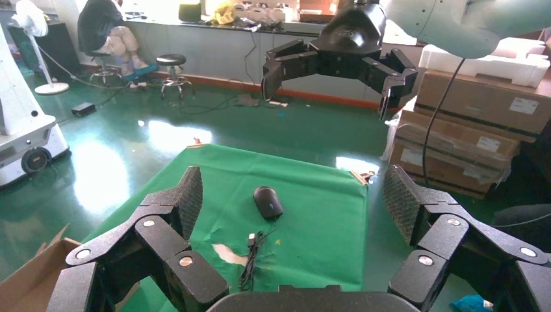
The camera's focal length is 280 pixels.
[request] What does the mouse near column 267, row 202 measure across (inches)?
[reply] 2.3
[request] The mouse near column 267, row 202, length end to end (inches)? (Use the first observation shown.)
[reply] 3.7
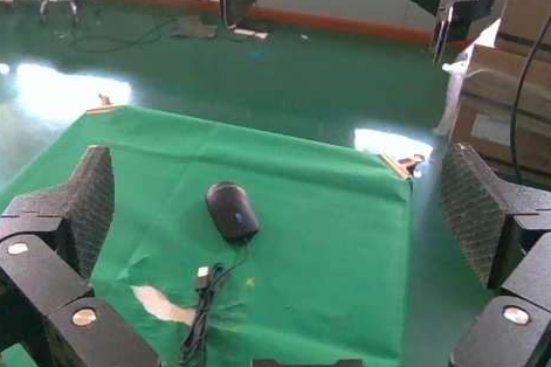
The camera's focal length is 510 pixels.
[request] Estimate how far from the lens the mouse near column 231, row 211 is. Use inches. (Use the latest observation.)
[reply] 27.9
